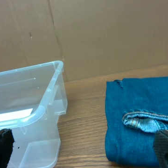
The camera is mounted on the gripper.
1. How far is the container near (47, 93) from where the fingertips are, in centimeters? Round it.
The container near (47, 93) is 20 centimeters away.
